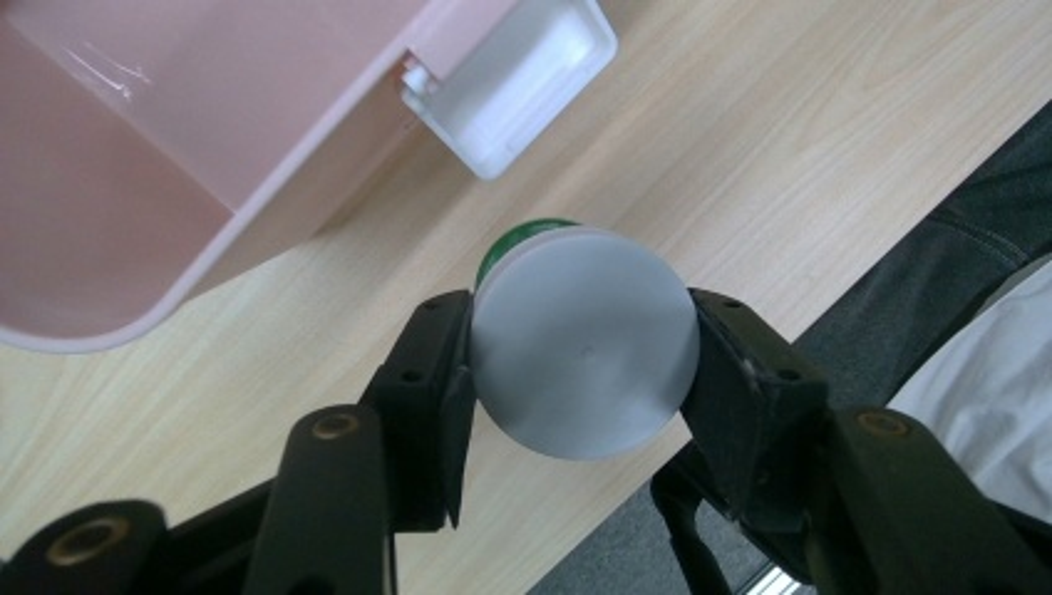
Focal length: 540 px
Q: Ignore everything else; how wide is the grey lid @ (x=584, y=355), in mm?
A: roughly 36 millimeters
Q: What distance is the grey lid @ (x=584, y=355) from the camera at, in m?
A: roughly 0.083 meters
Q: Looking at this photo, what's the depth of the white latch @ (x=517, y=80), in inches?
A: roughly 4.9 inches
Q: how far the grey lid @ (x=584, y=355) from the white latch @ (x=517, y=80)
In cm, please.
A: roughly 7.4 centimeters
